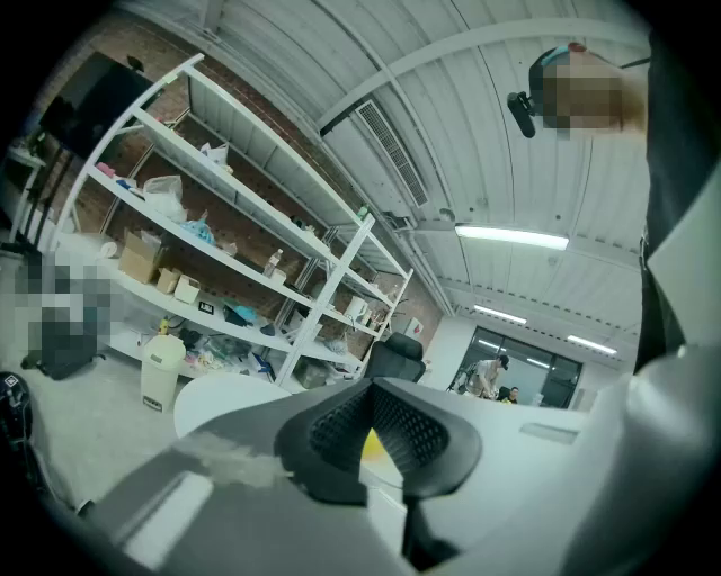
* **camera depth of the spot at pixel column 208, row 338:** 4 ft
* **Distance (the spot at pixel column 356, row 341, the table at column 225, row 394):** 8 ft
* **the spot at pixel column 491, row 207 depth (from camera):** 5 ft
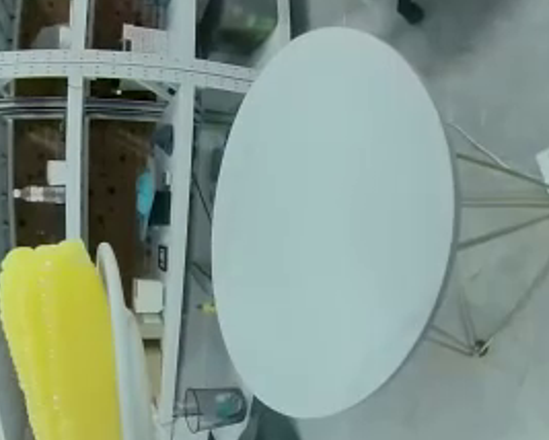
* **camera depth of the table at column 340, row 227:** 1 ft
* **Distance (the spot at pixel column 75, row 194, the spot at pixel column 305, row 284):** 3 ft
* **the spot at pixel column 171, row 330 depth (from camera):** 4 ft
